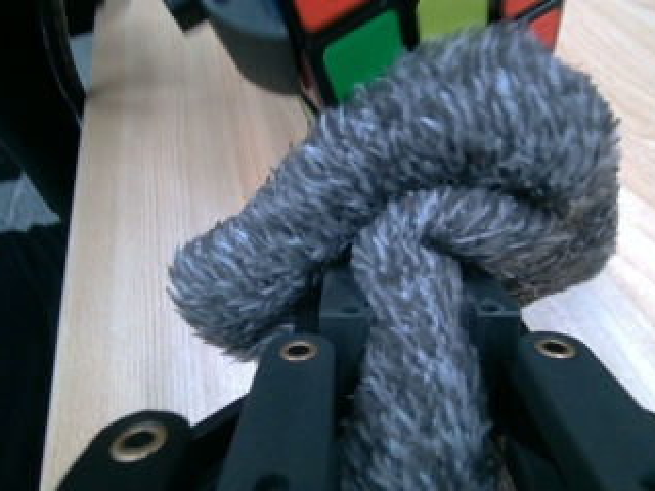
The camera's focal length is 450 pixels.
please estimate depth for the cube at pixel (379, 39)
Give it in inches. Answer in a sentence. As far as I can tell, the cube at pixel (379, 39) is 4.6 in from the camera.
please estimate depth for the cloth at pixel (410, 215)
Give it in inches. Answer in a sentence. As far as I can tell, the cloth at pixel (410, 215) is 3.2 in from the camera.
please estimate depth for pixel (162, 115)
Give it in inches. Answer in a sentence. As far as I can tell, pixel (162, 115) is 10.3 in from the camera.
